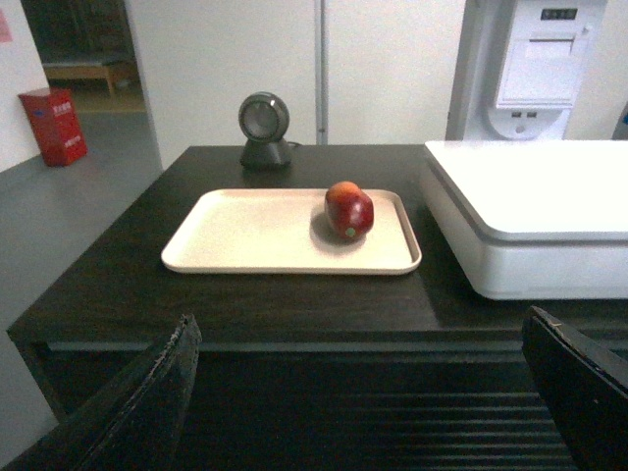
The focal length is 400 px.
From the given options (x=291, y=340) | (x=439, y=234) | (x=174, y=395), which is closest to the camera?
(x=174, y=395)

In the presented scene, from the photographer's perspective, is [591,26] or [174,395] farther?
[591,26]

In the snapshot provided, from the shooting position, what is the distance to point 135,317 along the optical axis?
1.279 feet

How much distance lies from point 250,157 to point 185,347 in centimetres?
68.3

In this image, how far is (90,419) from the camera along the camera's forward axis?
0.068m

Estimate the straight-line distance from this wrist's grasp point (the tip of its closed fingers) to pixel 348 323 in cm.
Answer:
28.7

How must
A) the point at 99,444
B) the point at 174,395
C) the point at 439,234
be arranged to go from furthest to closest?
1. the point at 439,234
2. the point at 174,395
3. the point at 99,444

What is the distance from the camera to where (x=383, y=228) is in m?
0.535

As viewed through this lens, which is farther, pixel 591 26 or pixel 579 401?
pixel 591 26

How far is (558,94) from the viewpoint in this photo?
1.958 ft

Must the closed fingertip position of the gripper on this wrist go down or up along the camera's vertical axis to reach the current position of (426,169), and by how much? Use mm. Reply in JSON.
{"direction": "up", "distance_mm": 129}

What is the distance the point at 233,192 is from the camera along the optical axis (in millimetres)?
632

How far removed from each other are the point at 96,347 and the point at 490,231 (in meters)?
0.390

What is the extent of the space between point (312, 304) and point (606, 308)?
291 mm

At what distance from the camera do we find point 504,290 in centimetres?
37.3

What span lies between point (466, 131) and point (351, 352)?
46.2 centimetres

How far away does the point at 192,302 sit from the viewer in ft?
1.339

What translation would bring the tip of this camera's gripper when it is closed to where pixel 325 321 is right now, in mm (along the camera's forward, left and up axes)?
(283, 7, -52)

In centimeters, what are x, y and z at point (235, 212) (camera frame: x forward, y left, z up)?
(58.7, 13.0, 4.7)

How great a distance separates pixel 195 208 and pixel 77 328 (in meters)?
0.239

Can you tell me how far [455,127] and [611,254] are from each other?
0.394 meters

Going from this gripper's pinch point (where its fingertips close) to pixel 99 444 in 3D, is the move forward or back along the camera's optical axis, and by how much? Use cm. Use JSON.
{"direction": "back", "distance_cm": 3.7}

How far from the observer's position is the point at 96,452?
0.063 meters

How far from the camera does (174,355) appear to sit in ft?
0.278

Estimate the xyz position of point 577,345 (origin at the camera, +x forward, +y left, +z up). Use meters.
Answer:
(0.081, -0.052, -0.021)

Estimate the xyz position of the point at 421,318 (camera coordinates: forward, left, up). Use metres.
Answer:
(0.384, -0.095, -0.073)

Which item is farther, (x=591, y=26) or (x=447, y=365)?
(x=591, y=26)
